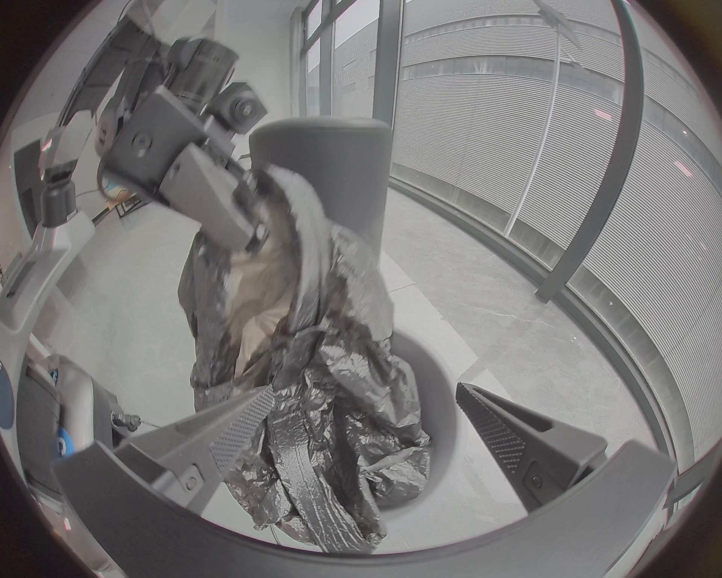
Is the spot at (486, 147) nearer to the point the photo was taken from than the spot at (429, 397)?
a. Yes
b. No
b
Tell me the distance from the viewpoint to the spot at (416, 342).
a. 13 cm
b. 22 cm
b
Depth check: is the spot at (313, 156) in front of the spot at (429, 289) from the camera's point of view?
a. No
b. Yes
b
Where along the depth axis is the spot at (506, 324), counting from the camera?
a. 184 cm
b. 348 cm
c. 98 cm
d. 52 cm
d
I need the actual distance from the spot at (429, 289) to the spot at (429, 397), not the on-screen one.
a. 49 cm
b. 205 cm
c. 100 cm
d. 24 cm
a
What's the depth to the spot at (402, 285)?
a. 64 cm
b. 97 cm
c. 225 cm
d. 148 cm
a
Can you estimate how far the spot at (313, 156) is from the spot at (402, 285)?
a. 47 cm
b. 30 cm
a
